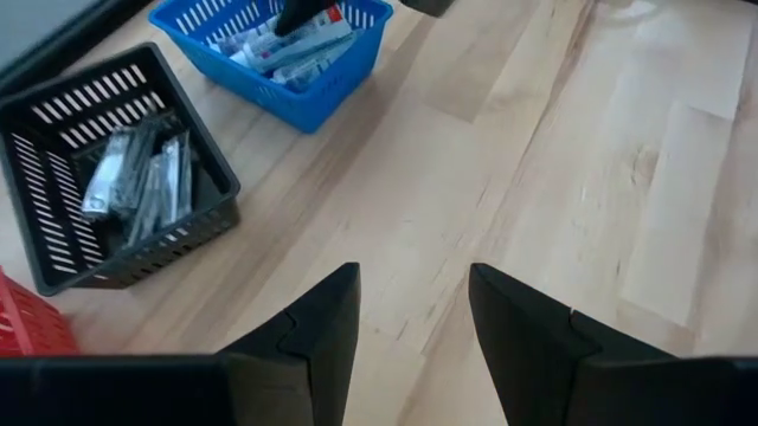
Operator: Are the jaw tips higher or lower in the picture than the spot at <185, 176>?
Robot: The jaw tips are lower in the picture.
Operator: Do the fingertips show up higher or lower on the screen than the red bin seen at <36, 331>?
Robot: The fingertips are higher in the 2D image.
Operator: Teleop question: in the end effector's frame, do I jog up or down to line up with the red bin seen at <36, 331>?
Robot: In the gripper's own frame, pointing straight at the red bin seen at <36, 331> requires the gripper to move down.
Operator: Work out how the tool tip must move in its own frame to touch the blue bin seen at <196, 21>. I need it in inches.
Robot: Shift 6.4 inches left, 3.9 inches up and 9.8 inches forward.
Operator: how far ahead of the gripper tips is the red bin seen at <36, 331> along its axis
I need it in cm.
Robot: The red bin seen at <36, 331>: 6.7 centimeters.
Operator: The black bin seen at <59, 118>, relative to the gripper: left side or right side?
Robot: Left, judging by the image.
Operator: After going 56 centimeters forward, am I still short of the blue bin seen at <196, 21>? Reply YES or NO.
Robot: NO.
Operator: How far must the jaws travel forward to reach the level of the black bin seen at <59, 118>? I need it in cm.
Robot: 18.3 centimeters along the approach axis.
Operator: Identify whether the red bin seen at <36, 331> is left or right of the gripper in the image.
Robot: Left, that's it.
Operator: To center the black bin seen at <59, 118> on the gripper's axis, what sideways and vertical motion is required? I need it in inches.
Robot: Go 9.6 inches left and 1.1 inches up.
